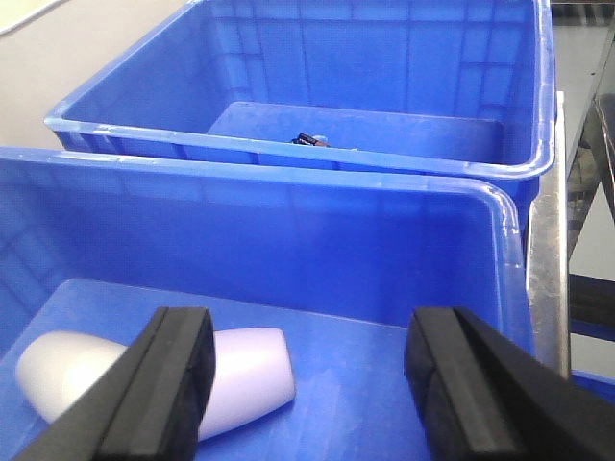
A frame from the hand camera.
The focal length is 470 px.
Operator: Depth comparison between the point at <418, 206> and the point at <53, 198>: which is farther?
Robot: point at <53, 198>
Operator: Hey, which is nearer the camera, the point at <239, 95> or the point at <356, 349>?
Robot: point at <356, 349>
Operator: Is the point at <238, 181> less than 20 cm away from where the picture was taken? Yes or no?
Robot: no
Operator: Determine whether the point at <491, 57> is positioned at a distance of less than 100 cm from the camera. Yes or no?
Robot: yes
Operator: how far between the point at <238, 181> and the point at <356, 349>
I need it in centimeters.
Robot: 17.5
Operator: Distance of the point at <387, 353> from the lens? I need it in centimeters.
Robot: 39.4
